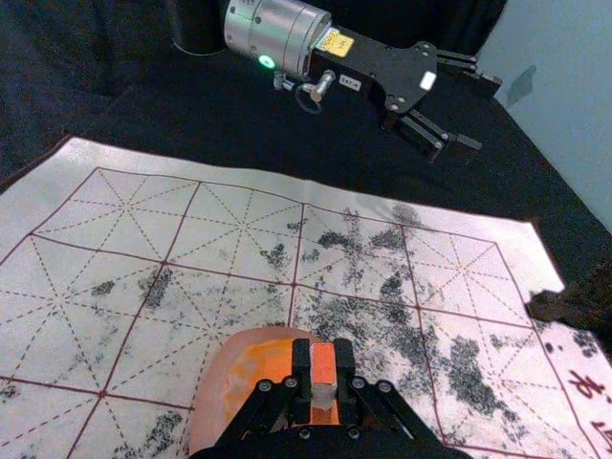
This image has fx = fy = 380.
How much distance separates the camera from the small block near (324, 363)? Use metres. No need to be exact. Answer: 0.15m.
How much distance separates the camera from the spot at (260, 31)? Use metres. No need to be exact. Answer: 0.30m.
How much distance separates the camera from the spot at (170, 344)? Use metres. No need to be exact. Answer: 0.23m.
